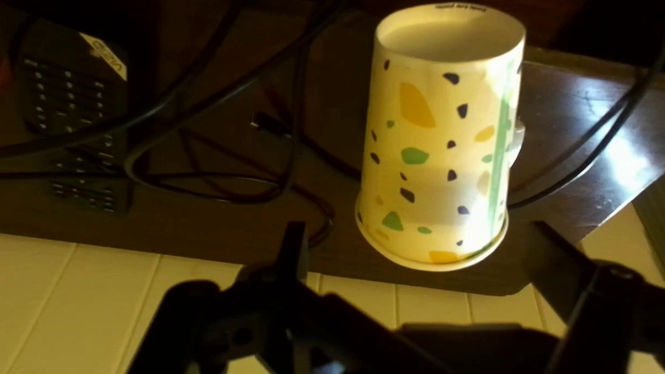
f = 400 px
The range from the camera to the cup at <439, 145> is 17 centimeters.
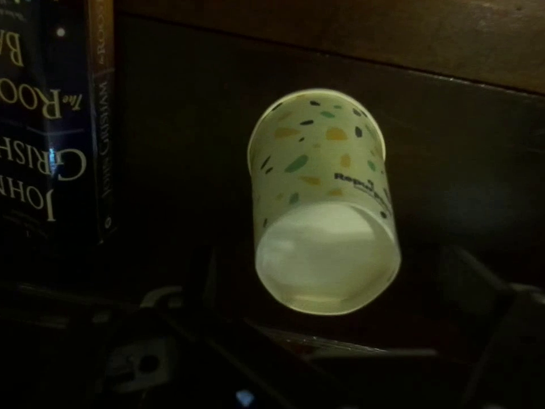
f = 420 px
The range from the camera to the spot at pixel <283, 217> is 18 centimeters.
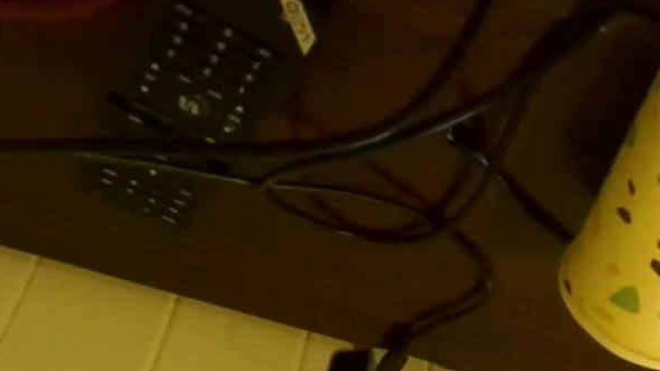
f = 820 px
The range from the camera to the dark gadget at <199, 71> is 31 centimeters.
